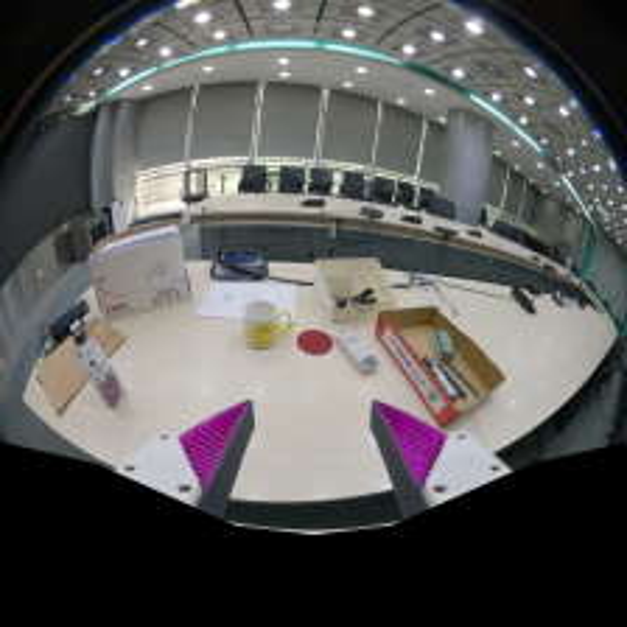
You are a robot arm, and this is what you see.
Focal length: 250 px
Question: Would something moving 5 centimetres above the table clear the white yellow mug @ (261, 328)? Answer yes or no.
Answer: No.

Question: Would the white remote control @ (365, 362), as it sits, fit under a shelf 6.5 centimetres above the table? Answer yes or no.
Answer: Yes.

